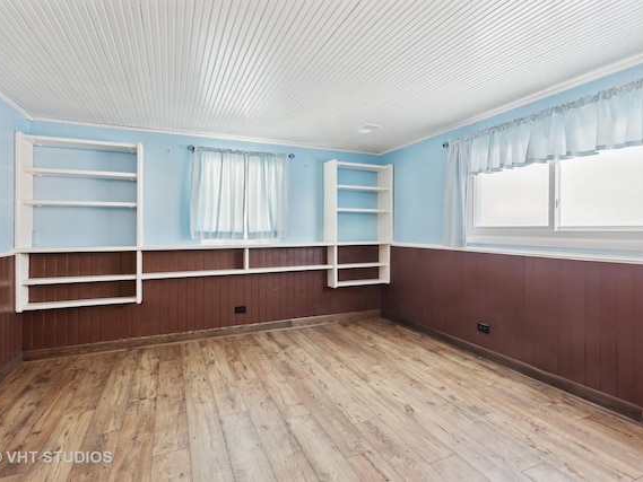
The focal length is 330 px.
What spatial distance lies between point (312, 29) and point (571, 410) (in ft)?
9.71

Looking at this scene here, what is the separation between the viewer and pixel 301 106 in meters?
2.98

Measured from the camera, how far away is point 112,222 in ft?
11.2

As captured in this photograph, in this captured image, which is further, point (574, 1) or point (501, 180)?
point (501, 180)

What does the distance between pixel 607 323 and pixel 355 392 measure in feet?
6.02

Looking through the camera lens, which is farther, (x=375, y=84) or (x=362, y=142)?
(x=362, y=142)

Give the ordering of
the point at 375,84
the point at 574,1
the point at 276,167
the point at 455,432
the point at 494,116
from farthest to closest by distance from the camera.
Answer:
the point at 276,167
the point at 494,116
the point at 375,84
the point at 455,432
the point at 574,1

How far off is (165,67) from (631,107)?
3.08 meters

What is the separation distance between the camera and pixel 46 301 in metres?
3.13

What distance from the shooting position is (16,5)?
1.58m

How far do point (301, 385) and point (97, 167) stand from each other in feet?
9.76

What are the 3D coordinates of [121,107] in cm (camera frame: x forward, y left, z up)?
(294, 181, 121)

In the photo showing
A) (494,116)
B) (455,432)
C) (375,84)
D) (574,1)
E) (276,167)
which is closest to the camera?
(574,1)

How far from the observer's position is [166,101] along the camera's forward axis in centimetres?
283

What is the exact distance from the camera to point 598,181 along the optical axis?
246 centimetres

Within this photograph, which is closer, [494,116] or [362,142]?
[494,116]

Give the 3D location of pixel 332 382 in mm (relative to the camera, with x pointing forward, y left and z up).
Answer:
(2693, -89, -1151)

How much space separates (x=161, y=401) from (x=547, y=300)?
3.07 metres

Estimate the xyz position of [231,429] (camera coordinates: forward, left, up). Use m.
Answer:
(2.03, 0.56, -1.17)

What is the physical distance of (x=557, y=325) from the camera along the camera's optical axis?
2.64 meters

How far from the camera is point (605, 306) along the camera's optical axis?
2360 mm

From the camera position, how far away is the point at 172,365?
9.85 feet

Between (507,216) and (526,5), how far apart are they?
1886mm
